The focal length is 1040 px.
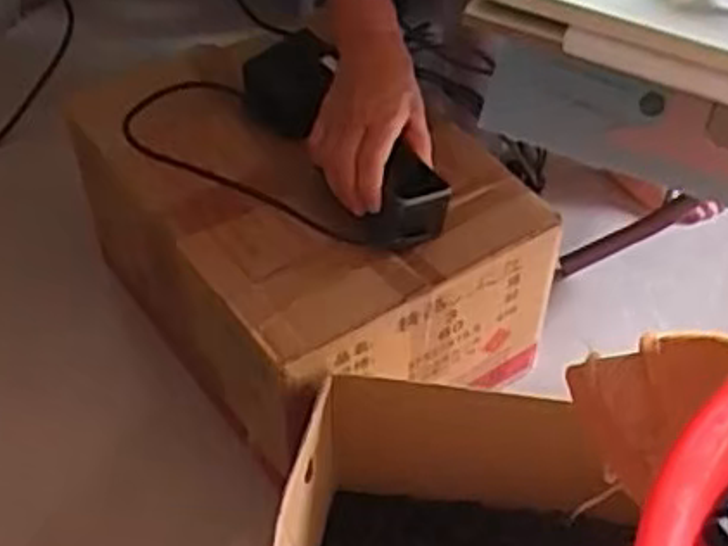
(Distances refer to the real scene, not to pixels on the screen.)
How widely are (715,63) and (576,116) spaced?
0.140m

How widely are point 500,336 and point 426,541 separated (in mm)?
191

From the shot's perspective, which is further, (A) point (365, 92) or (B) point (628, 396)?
(A) point (365, 92)

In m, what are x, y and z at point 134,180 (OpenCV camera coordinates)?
(-0.189, -0.076, 0.874)

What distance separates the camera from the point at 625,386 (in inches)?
18.04

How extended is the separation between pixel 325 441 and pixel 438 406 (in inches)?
4.14

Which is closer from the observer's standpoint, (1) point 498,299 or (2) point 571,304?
(1) point 498,299

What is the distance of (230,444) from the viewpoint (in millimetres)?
1202

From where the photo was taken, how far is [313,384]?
782 millimetres

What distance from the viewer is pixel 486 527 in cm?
84.7

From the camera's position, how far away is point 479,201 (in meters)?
0.884

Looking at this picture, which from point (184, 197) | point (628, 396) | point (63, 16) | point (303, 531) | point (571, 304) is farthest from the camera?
point (63, 16)

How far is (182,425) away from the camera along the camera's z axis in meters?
1.209

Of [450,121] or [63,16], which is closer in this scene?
[450,121]

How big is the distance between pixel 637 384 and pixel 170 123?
24.50 inches

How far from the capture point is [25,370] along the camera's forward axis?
47.58 inches

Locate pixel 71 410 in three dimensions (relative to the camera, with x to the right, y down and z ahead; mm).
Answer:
(-335, 158, 1226)

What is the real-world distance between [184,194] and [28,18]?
0.581m

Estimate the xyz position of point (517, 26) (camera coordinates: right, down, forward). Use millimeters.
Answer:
(81, -130, 546)

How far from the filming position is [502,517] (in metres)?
0.854

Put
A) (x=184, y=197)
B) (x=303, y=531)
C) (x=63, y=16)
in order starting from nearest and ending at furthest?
(x=303, y=531) < (x=184, y=197) < (x=63, y=16)

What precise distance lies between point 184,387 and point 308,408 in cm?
43.0

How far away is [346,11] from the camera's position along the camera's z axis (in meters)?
0.864
